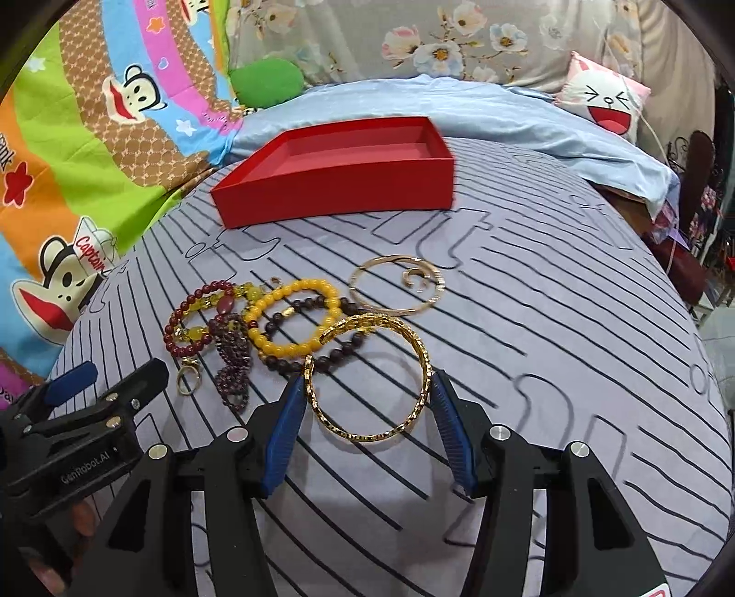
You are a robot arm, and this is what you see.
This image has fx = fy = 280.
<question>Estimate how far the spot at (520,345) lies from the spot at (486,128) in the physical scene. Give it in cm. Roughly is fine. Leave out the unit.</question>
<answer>52</answer>
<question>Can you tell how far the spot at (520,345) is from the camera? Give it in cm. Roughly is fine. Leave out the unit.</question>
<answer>15</answer>
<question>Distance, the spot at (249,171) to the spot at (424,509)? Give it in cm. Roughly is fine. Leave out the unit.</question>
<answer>38</answer>
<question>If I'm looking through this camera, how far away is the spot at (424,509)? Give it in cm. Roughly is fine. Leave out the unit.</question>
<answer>10</answer>
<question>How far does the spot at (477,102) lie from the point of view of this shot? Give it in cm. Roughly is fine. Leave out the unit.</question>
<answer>59</answer>
